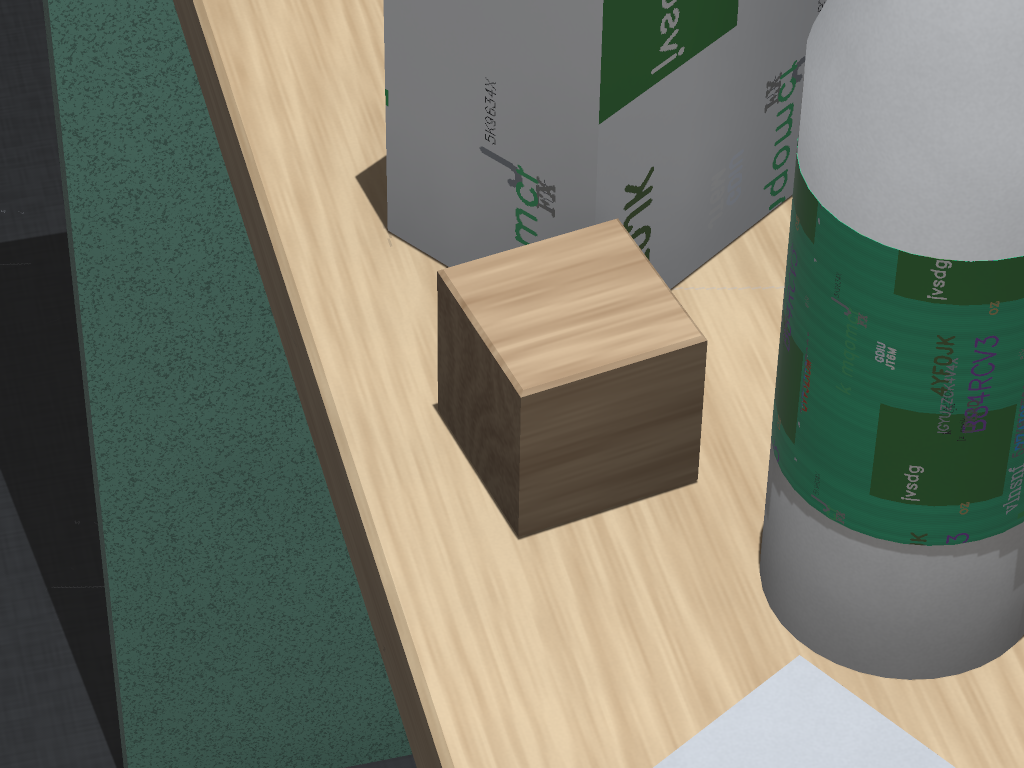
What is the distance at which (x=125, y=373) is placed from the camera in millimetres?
1319

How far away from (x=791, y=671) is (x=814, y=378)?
58mm

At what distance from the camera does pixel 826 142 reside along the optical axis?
0.611 meters

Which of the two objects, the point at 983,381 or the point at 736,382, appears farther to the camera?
the point at 736,382

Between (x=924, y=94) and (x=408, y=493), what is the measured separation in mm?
182

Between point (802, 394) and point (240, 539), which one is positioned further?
point (240, 539)

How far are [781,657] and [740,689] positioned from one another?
0.013 metres

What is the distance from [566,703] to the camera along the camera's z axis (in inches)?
26.88

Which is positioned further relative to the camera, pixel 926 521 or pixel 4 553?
pixel 4 553

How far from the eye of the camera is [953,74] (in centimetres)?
58.8

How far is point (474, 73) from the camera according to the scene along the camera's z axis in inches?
28.91

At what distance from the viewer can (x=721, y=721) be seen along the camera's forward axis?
0.622 metres

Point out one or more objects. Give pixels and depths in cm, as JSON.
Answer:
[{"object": "cube", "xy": [570, 375], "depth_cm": 69.1}]

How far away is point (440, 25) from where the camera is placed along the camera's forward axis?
73.4 centimetres

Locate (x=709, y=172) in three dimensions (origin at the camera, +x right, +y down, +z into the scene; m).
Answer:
(0.045, -0.048, 0.763)

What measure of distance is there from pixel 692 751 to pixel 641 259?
13.9cm

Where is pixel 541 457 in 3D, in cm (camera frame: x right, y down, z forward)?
(0.6, 1.6, 70.2)

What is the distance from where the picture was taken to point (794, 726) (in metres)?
0.621
